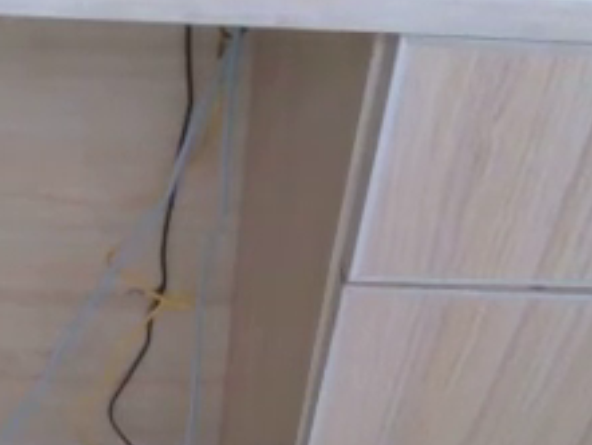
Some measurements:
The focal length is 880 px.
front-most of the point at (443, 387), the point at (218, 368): point at (443, 387)
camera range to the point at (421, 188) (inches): 16.3
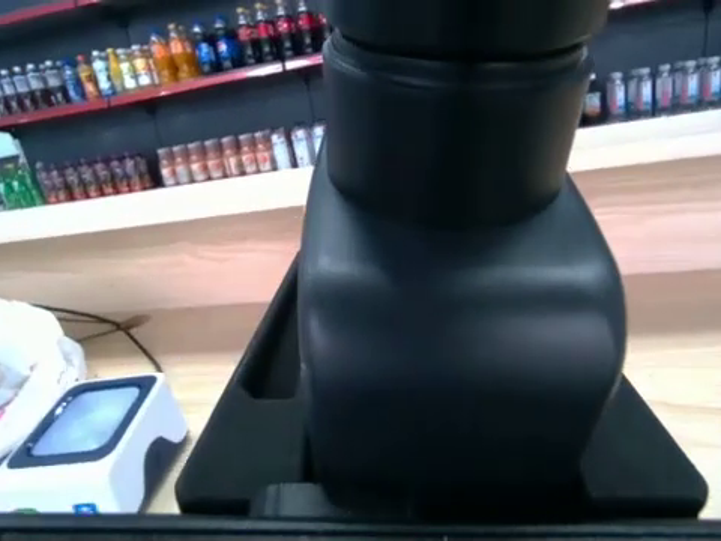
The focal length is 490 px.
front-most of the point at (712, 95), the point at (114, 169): point at (712, 95)
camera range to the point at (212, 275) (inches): 26.9
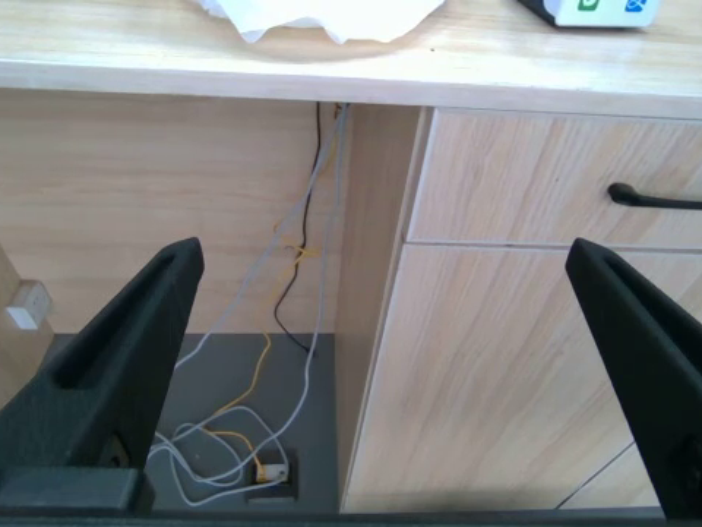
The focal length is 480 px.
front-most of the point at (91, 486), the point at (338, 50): point at (91, 486)
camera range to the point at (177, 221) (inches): 42.0
